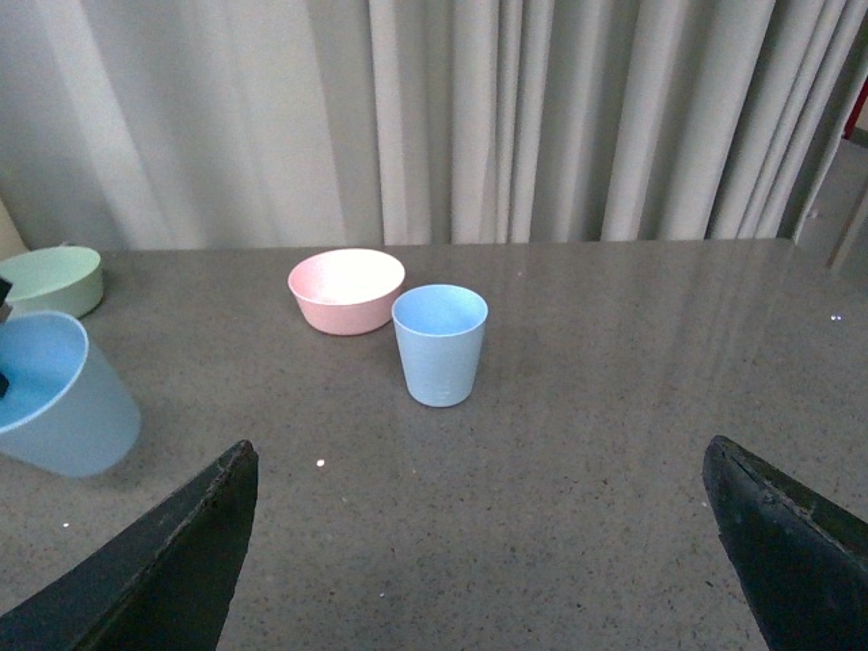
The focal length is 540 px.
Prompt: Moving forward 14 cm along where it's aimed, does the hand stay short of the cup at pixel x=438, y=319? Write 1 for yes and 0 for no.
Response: 1

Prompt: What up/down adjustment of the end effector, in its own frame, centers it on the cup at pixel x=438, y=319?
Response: down 15.8 cm

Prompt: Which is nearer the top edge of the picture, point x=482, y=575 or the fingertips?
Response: the fingertips

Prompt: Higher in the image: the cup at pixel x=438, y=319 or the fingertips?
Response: the cup at pixel x=438, y=319

